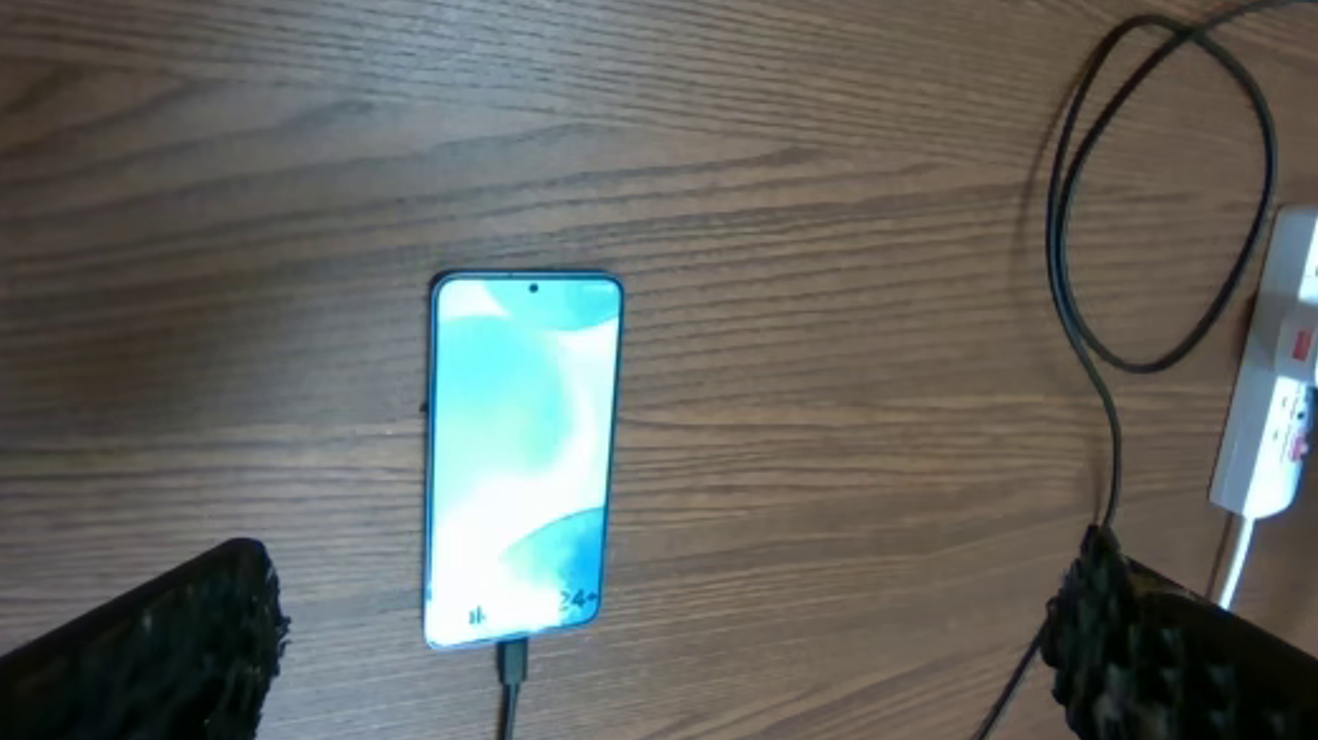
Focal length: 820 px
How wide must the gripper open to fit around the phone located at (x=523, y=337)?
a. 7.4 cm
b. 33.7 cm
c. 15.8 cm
a.

